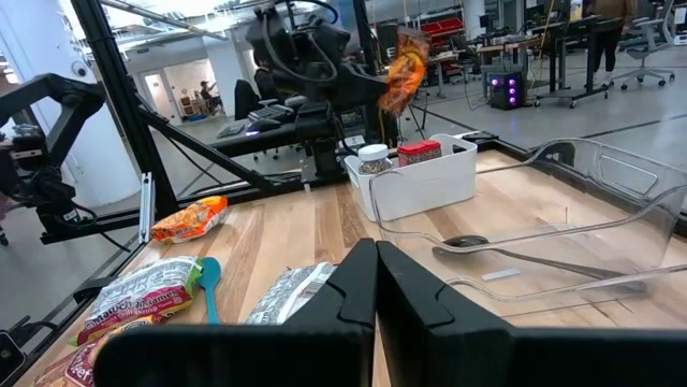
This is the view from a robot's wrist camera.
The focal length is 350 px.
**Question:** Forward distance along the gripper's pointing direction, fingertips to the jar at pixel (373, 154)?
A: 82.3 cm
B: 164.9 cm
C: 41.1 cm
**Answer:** C: 41.1 cm

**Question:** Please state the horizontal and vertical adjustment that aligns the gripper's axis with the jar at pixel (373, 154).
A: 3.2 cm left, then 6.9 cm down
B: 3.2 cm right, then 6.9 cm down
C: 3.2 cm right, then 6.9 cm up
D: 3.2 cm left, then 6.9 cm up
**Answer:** B: 3.2 cm right, then 6.9 cm down

